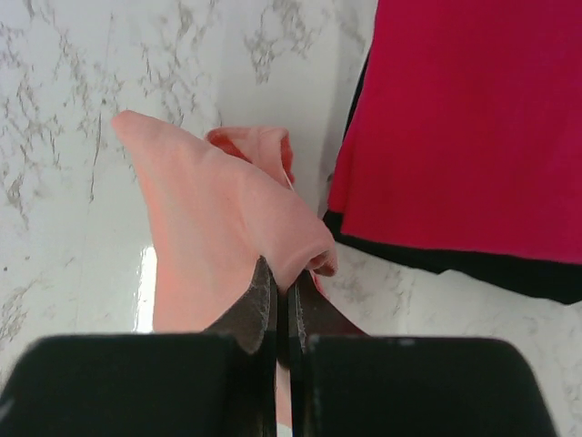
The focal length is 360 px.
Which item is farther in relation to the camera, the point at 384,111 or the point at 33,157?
the point at 33,157

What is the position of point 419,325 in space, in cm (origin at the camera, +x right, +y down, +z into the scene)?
(12.8, 10.4, 34.7)

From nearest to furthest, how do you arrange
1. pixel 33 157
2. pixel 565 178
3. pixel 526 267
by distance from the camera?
pixel 565 178 < pixel 526 267 < pixel 33 157

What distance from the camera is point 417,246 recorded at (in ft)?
0.93

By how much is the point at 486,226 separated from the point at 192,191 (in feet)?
0.72

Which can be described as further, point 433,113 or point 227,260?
point 433,113

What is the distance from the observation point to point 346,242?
0.33 meters

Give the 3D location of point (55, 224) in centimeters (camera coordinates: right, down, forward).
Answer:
(-22.3, 0.5, 33.7)

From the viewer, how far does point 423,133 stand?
252mm

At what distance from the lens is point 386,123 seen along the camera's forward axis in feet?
0.84

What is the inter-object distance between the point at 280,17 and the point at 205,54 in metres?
0.08

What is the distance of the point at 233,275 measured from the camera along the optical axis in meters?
0.16

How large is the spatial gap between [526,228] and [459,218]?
47 millimetres

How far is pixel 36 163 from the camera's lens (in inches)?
13.26

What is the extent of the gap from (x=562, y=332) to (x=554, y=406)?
0.07 m

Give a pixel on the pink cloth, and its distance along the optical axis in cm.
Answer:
(219, 209), 15.5 cm

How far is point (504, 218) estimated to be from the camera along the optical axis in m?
0.26

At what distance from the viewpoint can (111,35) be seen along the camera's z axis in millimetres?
341
